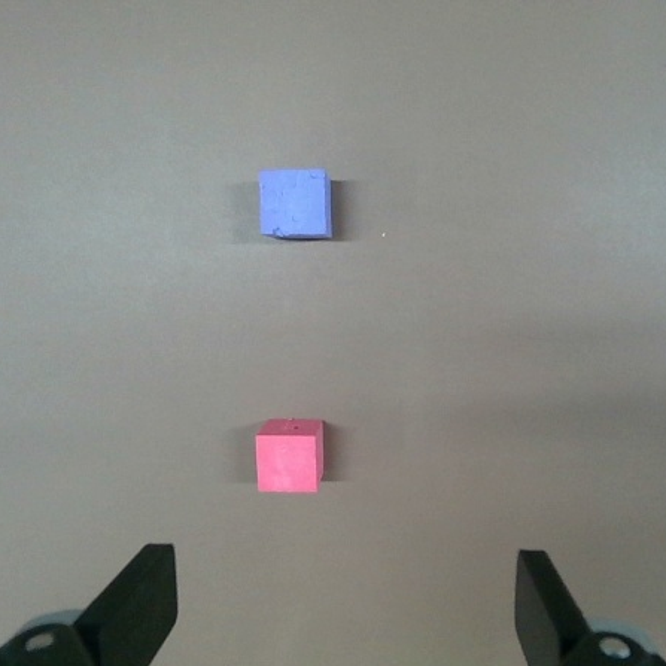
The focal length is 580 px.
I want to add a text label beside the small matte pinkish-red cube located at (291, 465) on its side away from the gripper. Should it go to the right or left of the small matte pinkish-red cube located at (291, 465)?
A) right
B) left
B)
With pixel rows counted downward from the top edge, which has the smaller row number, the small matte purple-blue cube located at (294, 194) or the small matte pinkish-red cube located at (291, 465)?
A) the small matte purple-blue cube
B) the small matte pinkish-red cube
A)
